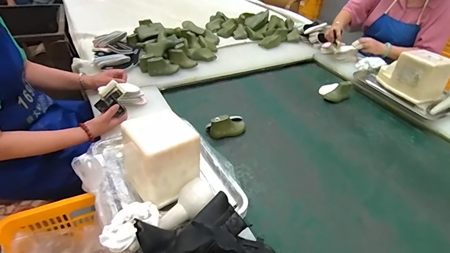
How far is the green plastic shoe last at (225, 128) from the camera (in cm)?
96.7
